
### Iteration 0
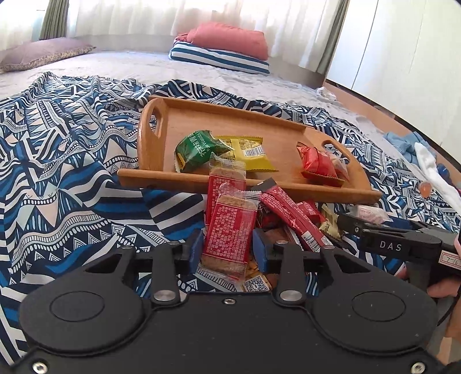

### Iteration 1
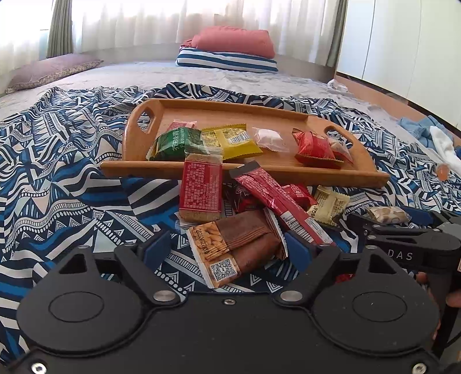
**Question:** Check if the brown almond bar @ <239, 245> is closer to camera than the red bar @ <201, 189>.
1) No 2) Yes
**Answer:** 2) Yes

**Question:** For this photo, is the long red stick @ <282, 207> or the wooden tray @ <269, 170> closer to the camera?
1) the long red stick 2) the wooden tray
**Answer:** 1) the long red stick

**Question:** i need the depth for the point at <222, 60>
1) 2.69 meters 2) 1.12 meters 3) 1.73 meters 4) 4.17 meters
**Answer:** 2) 1.12 meters

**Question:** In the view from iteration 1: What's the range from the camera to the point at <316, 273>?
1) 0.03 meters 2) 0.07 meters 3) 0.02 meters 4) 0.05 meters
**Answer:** 2) 0.07 meters

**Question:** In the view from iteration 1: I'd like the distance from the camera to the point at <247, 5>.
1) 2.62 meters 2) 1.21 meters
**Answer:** 2) 1.21 meters

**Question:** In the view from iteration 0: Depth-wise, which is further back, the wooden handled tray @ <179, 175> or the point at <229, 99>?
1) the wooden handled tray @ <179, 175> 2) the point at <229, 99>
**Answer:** 2) the point at <229, 99>

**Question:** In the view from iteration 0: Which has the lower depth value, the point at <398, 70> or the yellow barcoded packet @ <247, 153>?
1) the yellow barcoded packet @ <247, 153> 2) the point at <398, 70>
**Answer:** 1) the yellow barcoded packet @ <247, 153>

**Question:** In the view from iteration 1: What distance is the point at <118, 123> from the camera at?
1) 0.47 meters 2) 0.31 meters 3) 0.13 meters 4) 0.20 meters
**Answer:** 2) 0.31 meters

